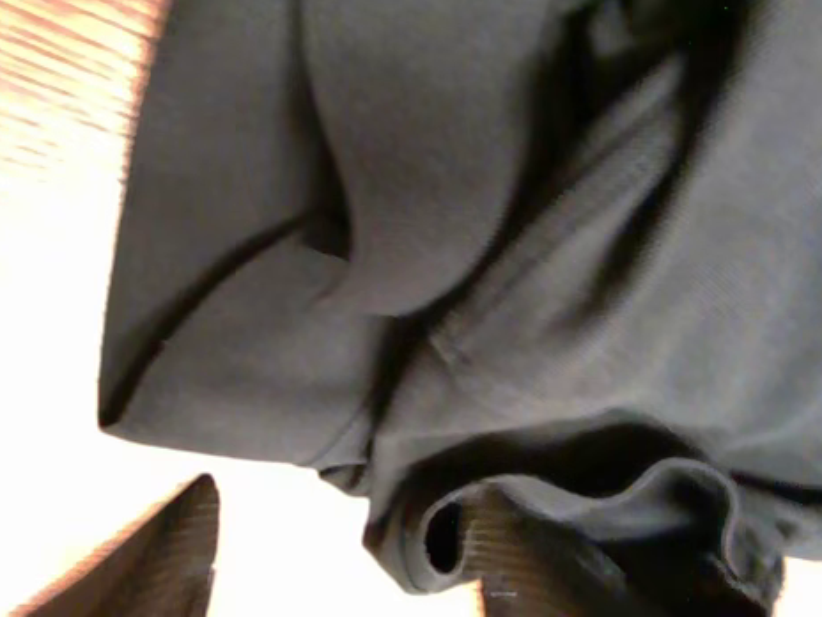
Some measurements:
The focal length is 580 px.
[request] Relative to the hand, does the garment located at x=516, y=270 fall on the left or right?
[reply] right
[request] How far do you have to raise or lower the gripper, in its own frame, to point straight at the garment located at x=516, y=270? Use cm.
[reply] up by 2.2
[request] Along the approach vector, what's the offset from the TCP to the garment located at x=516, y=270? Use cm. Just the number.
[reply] 4.7
